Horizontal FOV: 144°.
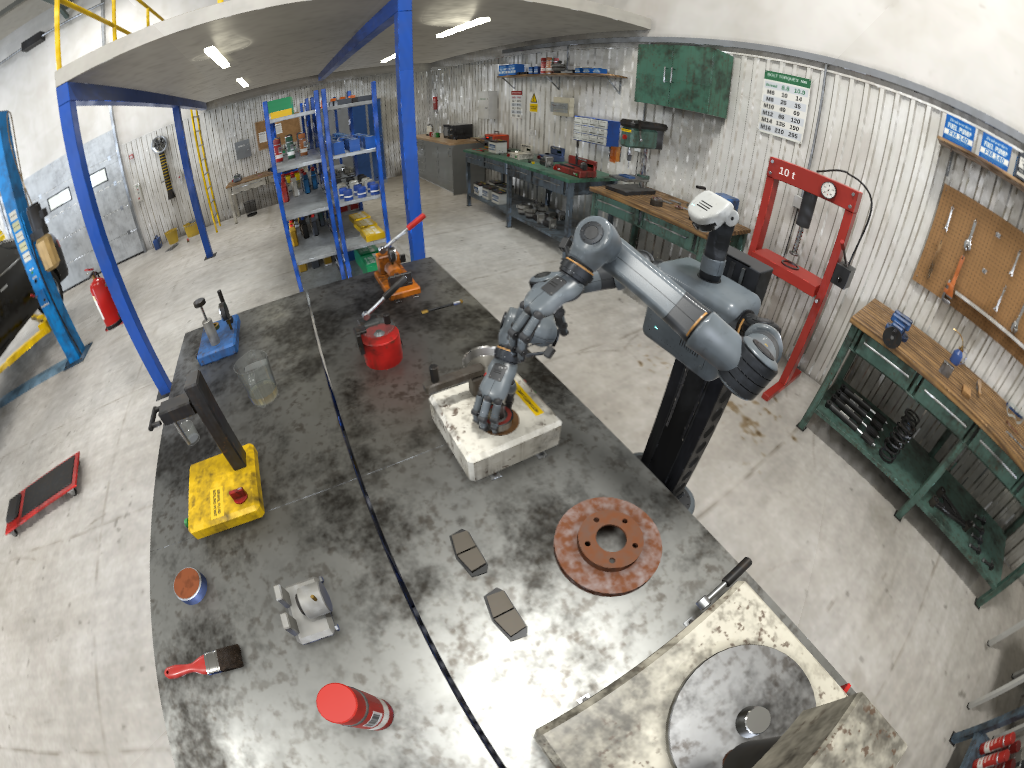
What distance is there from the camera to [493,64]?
15.863ft

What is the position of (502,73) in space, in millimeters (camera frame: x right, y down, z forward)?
(-129, -4223, 4426)

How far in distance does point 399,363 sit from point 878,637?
257.8cm

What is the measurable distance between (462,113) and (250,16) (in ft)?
17.95

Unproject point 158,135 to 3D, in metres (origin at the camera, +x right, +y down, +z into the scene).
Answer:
(-6.596, -4.636, 4.517)

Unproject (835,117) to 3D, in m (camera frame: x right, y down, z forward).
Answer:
(2.216, -1.825, 1.731)

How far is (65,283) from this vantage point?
457.4 centimetres

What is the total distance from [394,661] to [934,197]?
11.121ft

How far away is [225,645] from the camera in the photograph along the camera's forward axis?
58.3 centimetres

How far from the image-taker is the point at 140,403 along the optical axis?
2.35 metres

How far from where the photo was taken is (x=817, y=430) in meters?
2.26

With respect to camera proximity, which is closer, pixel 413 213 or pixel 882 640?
pixel 882 640

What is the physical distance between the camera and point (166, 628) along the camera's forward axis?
0.57 meters

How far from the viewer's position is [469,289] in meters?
3.58

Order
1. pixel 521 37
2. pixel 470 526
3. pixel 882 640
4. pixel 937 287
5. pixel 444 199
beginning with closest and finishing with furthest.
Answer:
1. pixel 470 526
2. pixel 882 640
3. pixel 937 287
4. pixel 521 37
5. pixel 444 199

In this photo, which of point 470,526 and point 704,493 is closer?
point 470,526

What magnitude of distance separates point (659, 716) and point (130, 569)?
8.328ft

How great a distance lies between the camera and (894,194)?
1596 millimetres

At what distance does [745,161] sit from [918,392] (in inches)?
85.37

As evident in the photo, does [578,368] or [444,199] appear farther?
[444,199]

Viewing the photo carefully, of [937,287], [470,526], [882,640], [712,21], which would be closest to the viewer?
[470,526]

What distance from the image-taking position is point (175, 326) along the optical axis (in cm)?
322.8

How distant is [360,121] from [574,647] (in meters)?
8.43
